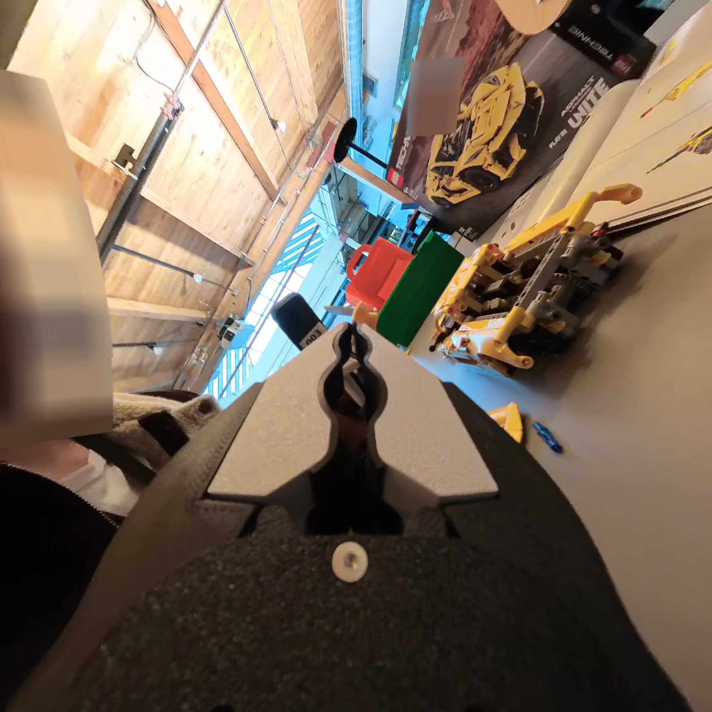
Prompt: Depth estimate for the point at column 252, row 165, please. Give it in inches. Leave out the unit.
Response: 170.3

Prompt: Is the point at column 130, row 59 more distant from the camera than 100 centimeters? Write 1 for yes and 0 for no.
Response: 1

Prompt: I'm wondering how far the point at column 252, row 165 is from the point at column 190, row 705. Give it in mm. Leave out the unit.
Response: 5330

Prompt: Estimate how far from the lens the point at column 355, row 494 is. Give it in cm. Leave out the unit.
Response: 29.3

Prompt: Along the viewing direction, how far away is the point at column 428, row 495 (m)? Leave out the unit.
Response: 0.064

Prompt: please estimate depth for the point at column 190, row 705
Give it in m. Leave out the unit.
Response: 0.037

